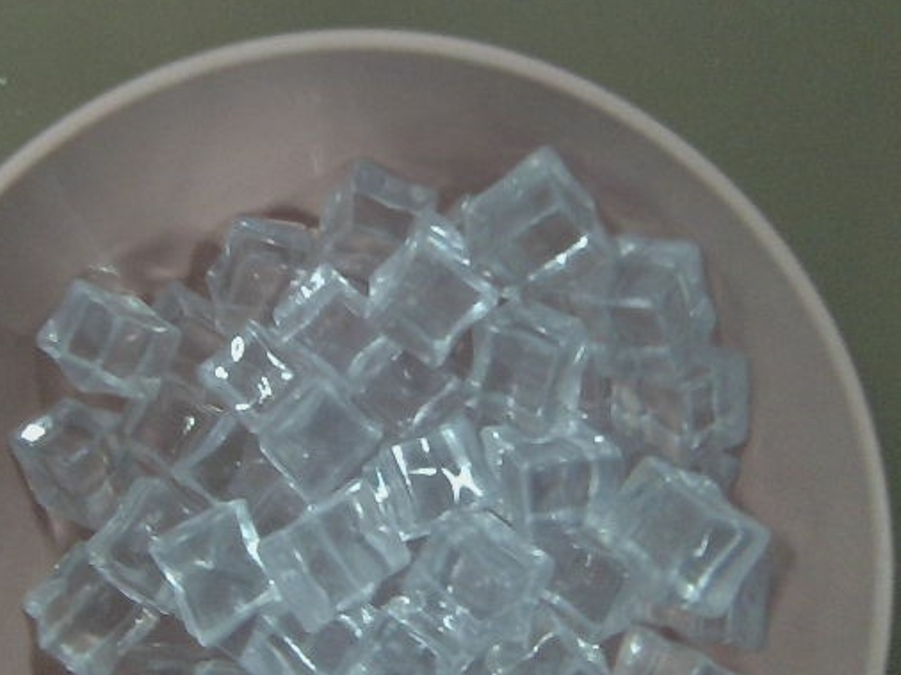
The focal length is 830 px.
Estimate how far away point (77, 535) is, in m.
0.203
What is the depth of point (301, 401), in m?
0.191
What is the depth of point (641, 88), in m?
0.254
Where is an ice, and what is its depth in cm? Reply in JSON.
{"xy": [104, 337], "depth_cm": 19.4}
